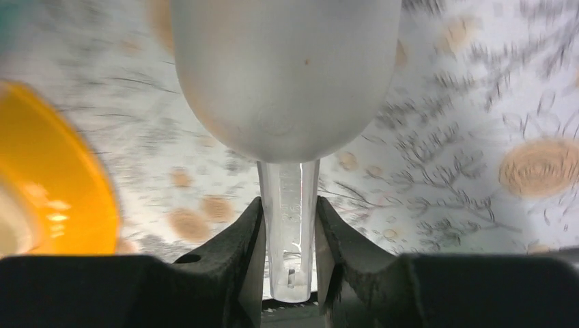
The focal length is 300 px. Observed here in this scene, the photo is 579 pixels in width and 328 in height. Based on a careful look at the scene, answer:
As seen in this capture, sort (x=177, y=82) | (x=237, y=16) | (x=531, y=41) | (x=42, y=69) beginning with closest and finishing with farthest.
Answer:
1. (x=237, y=16)
2. (x=531, y=41)
3. (x=177, y=82)
4. (x=42, y=69)

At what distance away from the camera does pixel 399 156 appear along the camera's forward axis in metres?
0.181

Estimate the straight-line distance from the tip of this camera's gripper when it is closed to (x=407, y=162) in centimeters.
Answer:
8.2

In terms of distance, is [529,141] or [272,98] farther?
[529,141]

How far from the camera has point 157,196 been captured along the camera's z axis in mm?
257

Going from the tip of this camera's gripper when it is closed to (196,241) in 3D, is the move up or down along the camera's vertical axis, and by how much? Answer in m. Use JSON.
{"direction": "down", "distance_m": 0.052}

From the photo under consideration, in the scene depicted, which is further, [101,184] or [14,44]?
[101,184]

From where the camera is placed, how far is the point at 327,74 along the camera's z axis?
0.095 meters

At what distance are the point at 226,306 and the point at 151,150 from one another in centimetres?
20.7

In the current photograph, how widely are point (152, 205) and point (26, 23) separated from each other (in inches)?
6.20

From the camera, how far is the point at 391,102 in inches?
6.49

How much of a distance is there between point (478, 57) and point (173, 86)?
17.8 centimetres

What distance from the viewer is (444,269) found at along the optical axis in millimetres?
32

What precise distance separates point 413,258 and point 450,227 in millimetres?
192

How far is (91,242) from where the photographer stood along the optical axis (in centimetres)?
28.4

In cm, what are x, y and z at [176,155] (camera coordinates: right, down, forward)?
(-8.9, -0.9, 22.7)

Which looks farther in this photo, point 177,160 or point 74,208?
point 74,208

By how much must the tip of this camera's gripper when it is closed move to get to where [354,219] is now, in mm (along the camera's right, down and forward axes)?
(46, 19, 66)

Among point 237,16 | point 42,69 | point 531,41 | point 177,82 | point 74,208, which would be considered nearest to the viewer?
point 237,16

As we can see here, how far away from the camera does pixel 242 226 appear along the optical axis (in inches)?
4.01

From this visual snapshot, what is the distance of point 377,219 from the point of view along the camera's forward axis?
0.211 meters

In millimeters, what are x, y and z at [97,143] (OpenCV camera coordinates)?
(-161, -19, 242)

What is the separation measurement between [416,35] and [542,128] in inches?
3.27

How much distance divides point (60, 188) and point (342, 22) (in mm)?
262

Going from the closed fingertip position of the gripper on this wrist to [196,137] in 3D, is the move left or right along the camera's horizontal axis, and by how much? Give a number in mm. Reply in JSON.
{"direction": "left", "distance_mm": 68}

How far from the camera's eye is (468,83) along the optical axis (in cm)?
15.0

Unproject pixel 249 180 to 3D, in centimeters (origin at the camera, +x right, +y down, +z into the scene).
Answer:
(-3.2, 0.9, 22.1)
